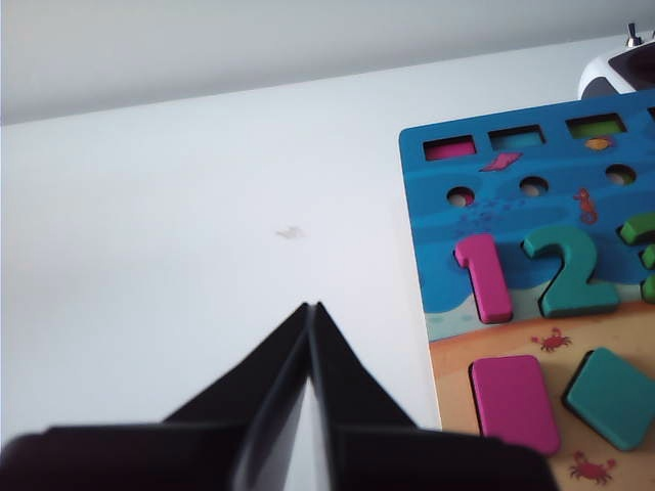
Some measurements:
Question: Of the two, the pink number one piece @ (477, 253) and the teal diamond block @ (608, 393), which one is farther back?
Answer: the pink number one piece

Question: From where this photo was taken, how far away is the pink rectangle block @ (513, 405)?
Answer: 161 millimetres

